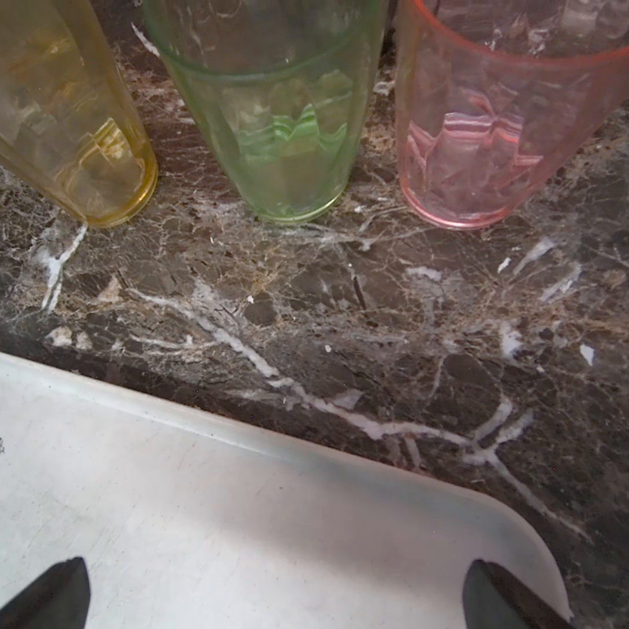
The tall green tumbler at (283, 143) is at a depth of 14.5 centimeters.
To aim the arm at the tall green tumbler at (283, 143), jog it 0.6 centimeters right and 8.9 centimeters up.
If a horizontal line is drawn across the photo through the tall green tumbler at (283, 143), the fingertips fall below it.
